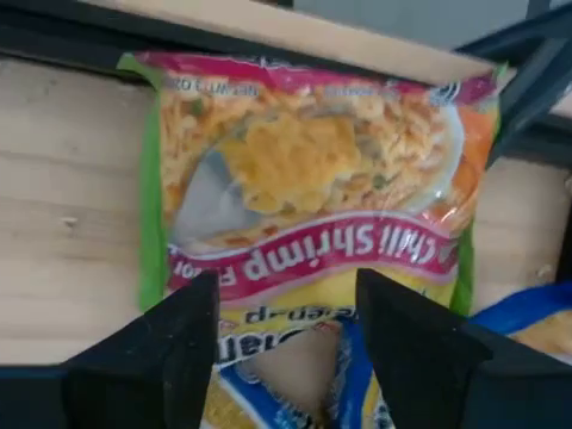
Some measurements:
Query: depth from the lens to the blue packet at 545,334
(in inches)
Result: Roughly 6.1 inches.
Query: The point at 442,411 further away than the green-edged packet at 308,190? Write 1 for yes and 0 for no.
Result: 0
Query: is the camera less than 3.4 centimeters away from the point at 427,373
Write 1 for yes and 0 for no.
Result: 0
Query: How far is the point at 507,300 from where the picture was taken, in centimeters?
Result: Around 16.8 centimeters.
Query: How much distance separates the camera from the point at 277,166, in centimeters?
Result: It's roughly 11.4 centimeters from the lens.
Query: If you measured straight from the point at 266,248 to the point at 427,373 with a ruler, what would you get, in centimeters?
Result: Looks like 5.6 centimeters.
